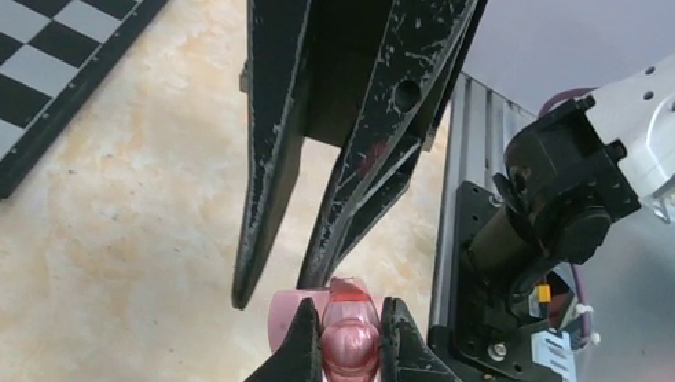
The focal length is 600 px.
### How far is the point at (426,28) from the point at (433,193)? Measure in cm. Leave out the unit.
38.1

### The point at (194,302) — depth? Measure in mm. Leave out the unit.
350

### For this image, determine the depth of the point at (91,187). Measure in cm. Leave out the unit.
37.2

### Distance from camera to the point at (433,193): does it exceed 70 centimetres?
No

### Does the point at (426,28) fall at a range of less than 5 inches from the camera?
No

